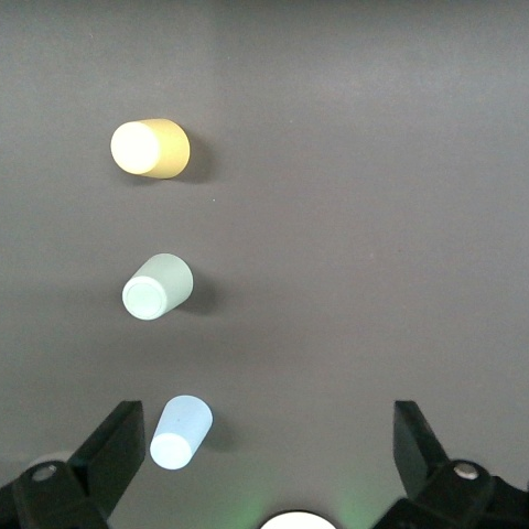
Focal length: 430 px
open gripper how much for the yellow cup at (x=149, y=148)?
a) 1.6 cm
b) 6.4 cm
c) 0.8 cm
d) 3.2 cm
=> b
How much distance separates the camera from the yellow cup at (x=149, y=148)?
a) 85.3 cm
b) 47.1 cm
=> b
